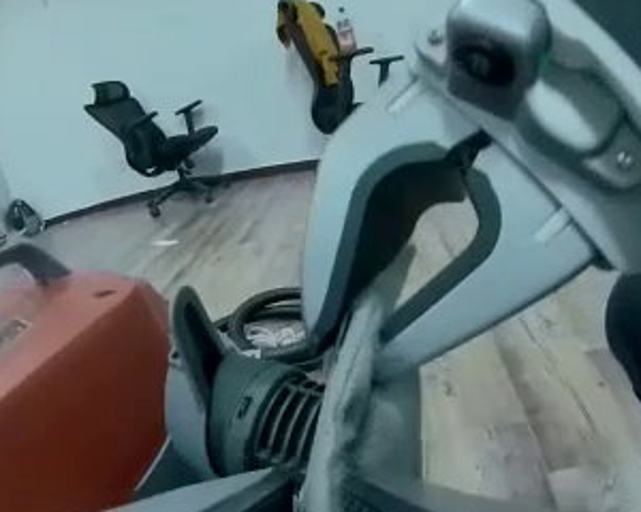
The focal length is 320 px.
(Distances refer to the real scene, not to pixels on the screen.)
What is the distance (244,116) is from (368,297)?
8.519ft

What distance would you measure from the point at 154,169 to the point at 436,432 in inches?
94.36

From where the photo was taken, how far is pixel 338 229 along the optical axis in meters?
0.127

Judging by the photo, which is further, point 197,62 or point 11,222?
point 11,222

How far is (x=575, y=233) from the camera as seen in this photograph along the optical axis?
91mm

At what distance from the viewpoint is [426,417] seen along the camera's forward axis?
0.506 m

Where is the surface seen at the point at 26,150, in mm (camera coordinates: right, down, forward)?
(-2941, -1215, 2563)

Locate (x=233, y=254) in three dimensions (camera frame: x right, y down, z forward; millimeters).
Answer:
(-344, -9, 1265)

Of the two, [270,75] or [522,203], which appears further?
[270,75]

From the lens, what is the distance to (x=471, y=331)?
0.105 metres

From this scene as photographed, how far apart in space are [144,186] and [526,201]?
3.157 metres

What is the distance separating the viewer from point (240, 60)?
2.226 meters

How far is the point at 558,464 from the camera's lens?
0.377m

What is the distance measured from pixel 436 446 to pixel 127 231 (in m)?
2.133

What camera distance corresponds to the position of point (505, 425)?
0.459 metres

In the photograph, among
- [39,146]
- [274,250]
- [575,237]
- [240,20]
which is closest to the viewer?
[575,237]

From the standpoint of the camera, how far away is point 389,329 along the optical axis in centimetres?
12.0
